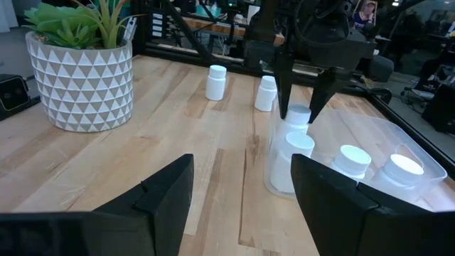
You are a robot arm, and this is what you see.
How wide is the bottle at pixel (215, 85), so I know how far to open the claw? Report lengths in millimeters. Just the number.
39
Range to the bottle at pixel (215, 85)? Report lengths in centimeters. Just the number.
50.6
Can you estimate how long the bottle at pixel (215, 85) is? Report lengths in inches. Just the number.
3.1
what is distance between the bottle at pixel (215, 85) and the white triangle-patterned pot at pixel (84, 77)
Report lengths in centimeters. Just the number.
26.2
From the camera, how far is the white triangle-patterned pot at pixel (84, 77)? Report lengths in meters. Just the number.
0.303
